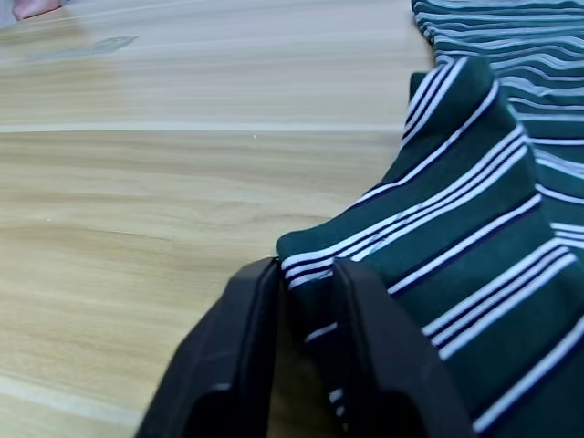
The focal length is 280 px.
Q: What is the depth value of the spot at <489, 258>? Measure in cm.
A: 8.9cm
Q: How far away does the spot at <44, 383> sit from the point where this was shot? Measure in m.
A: 0.088m
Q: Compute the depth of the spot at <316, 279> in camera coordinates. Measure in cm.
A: 9.3cm
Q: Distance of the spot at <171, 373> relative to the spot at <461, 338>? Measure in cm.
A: 7.4cm
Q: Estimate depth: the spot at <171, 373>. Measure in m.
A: 0.057m
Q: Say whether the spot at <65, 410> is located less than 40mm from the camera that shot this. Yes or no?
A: no
